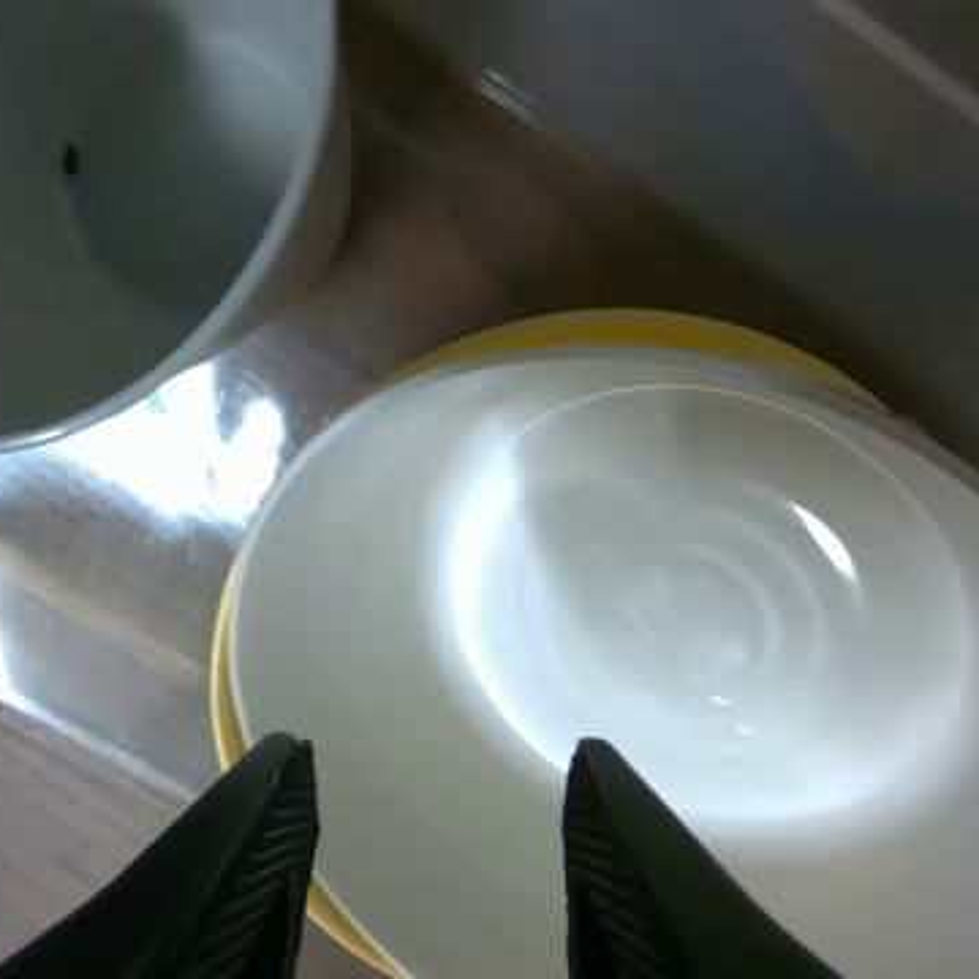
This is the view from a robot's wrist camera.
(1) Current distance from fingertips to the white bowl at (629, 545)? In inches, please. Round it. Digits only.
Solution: 4
